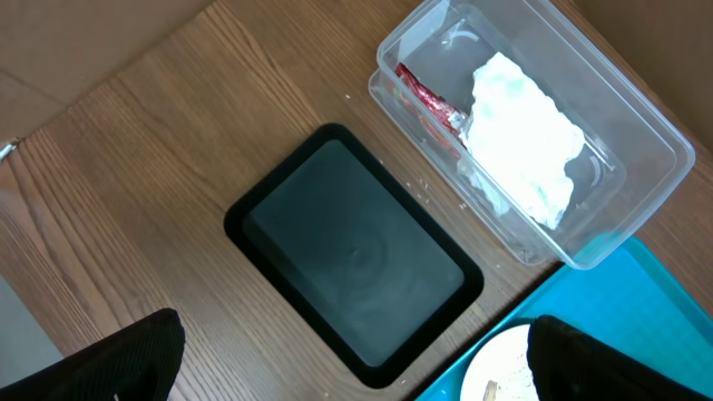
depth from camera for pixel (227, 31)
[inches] 18.8 in
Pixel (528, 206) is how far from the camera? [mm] 451 mm
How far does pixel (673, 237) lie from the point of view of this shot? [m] 0.473 m
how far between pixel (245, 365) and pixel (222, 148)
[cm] 26.9 cm
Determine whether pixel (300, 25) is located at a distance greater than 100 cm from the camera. No
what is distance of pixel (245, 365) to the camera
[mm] 432 mm
